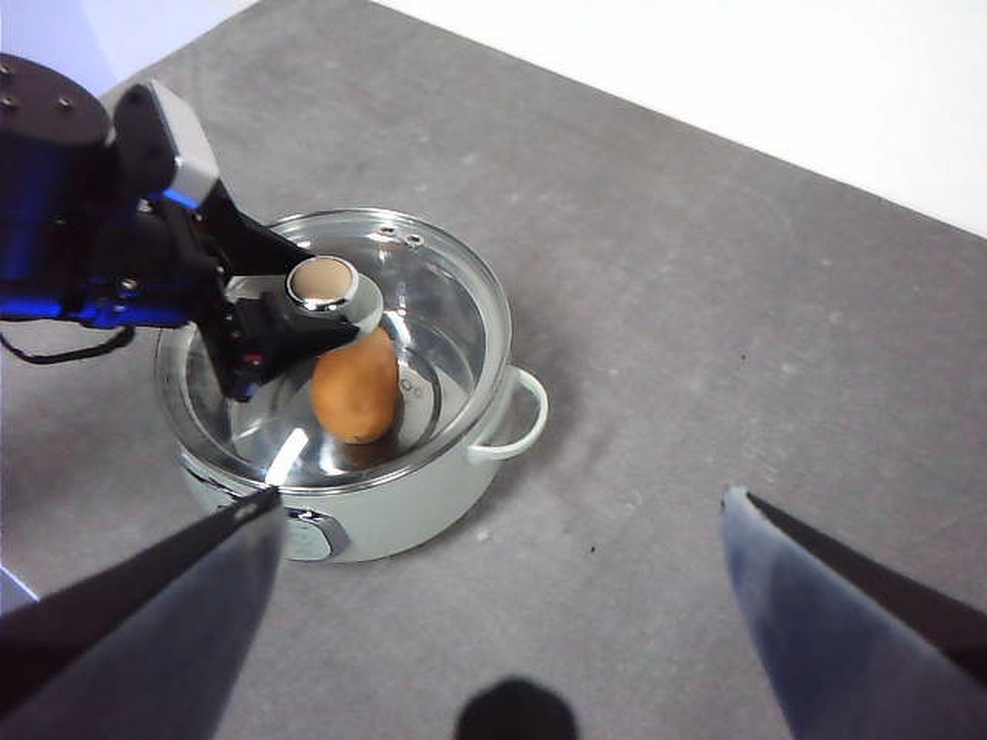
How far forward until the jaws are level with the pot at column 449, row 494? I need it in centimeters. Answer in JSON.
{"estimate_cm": 29.5}
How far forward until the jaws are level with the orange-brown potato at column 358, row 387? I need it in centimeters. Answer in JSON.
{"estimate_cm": 33.6}
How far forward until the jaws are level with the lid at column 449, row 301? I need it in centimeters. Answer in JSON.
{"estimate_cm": 39.2}
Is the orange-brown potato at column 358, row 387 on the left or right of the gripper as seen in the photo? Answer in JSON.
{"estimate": "left"}
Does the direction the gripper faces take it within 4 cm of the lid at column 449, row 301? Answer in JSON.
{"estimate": false}
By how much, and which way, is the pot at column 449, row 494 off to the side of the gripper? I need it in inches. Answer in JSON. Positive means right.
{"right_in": -1.5}
